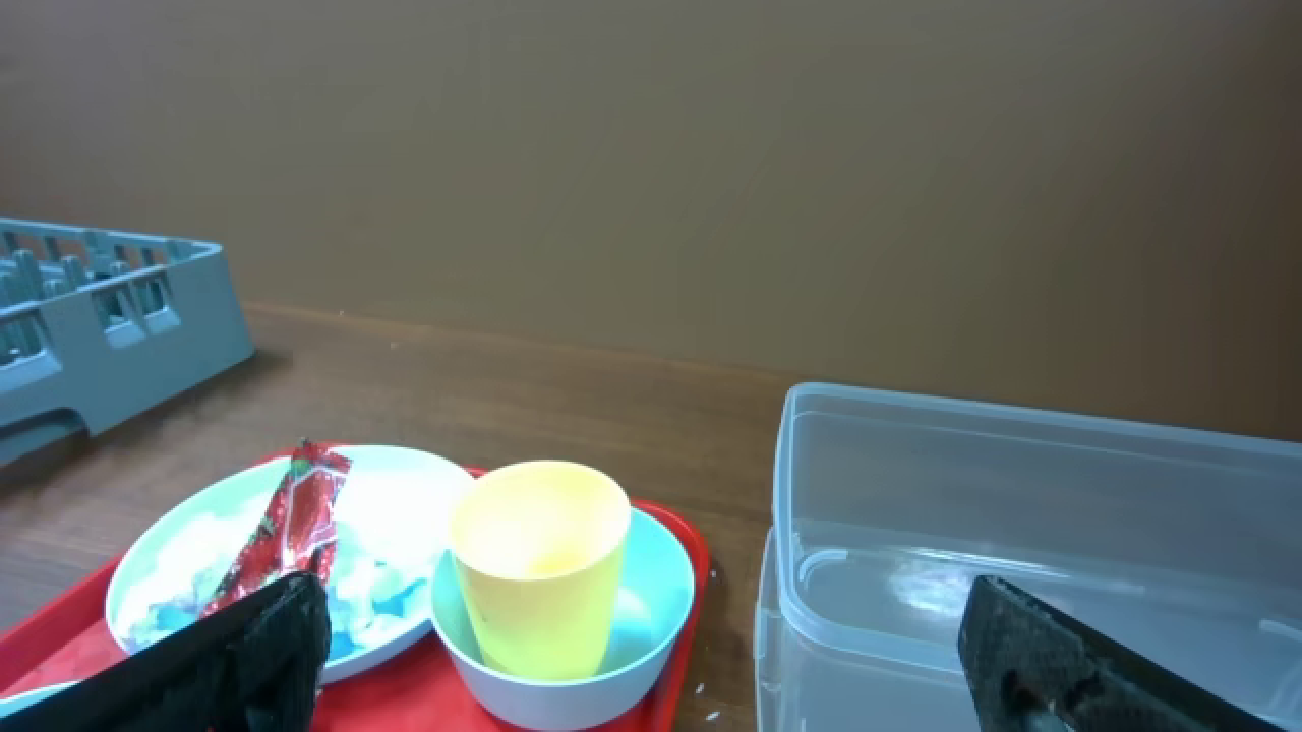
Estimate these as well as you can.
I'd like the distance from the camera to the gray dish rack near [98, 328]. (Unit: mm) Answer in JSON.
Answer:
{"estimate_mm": 476}
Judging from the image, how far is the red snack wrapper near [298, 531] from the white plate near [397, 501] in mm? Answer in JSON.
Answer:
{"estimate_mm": 92}
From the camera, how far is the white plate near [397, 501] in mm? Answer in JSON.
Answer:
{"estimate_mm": 417}
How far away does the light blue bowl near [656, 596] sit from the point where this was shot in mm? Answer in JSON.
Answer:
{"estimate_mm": 330}
